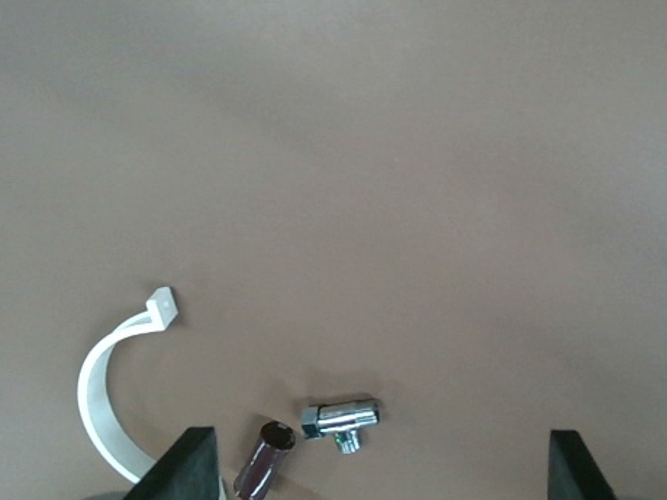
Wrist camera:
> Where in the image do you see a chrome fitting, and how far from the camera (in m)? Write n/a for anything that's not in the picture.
(x=341, y=418), 0.429 metres
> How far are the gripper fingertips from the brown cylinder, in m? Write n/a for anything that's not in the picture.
Approximately 0.312 metres
